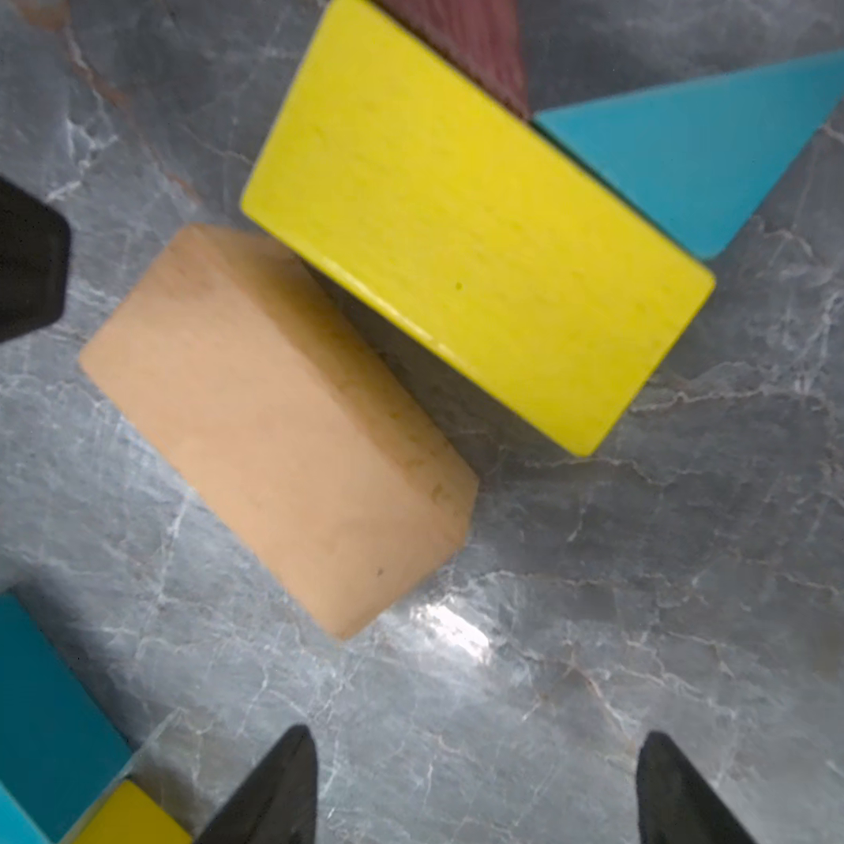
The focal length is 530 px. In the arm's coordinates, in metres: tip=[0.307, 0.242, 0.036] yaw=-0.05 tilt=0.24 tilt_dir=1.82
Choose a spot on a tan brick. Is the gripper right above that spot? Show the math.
Tan brick: at (274, 427)
Going straight down, the gripper lands at: (478, 666)
Error right in the image ~ -0.030 m
Error up in the image ~ 0.057 m
Image right, in the arm's axes = (cos(yaw), sin(yaw)) = (cos(-0.05), sin(-0.05)) = (0.999, -0.050)
Image up, in the arm's axes = (-sin(yaw), cos(yaw)) = (0.050, 0.999)
Move = error right * image right + error up * image up = -0.030 * (0.999, -0.050) + 0.057 * (0.050, 0.999) = (-0.027, 0.058) m
Goal = tip + move = (0.307, 0.242) + (-0.027, 0.058) = (0.280, 0.300) m
Length of the move = sqrt((-0.027)**2 + 0.058**2) = 0.064 m
Lined up (within 0.02 m)? 0.064 >= 0.02, so no
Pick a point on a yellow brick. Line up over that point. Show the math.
Yellow brick: at (472, 221)
Going straight down, the gripper lands at: (478, 666)
Error right in the image ~ 0.001 m
Error up in the image ~ 0.083 m
Image right, in the arm's axes = (cos(yaw), sin(yaw)) = (cos(-0.05), sin(-0.05)) = (0.999, -0.050)
Image up, in the arm's axes = (-sin(yaw), cos(yaw)) = (0.050, 0.999)
Move = error right * image right + error up * image up = 0.001 * (0.999, -0.050) + 0.083 * (0.050, 0.999) = (0.005, 0.083) m
Goal = tip + move = (0.307, 0.242) + (0.005, 0.083) = (0.312, 0.325) m
Length of the move = sqrt(0.005**2 + 0.083**2) = 0.083 m
Lined up to begin with (within 0.02 m)? 0.083 >= 0.02, so no
